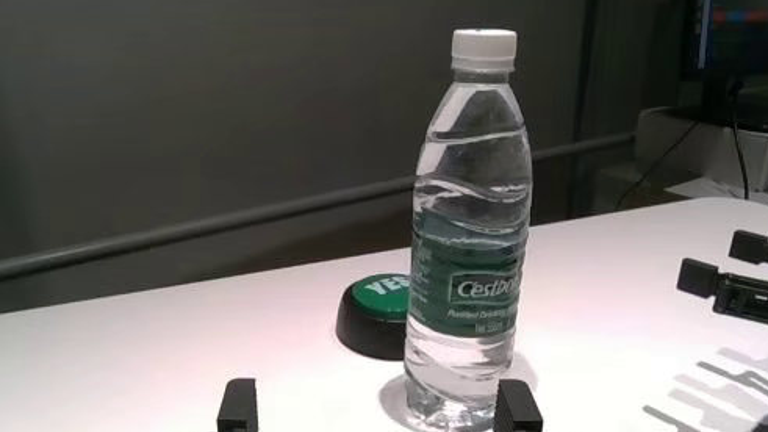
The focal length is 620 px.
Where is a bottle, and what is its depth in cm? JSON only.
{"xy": [473, 169], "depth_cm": 33.0}
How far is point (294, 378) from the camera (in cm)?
45.6
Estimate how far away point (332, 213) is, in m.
1.092
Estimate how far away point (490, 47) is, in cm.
31.3
